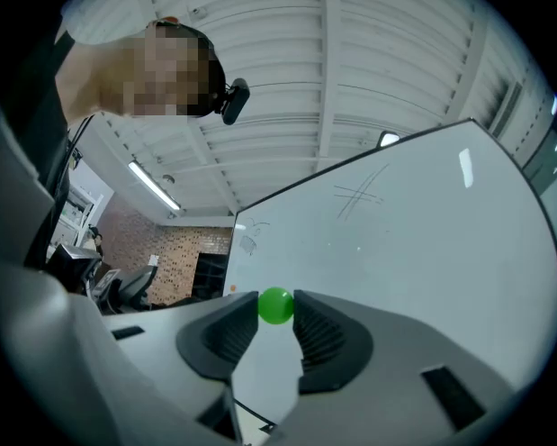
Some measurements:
Q: the depth at the small round green magnet at pixel <276, 305>?
A: 3 cm
B: 5 cm
C: 1 cm
D: 10 cm
A: D
Q: what is distance of the point at <205, 159> to the camera
A: 336 cm
B: 33 cm
C: 155 cm
D: 72 cm
A: C
Q: I'd like the distance from the camera to the point at <336, 143>.
A: 325 cm
B: 147 cm
C: 219 cm
A: B
Q: Which of the point at <225, 219> and the point at <253, 286> is the camera farther from?
A: the point at <253, 286>
B: the point at <225, 219>
A: B
Q: please estimate depth for the point at <339, 234>
A: 77 cm
B: 53 cm
C: 113 cm
D: 36 cm
A: D
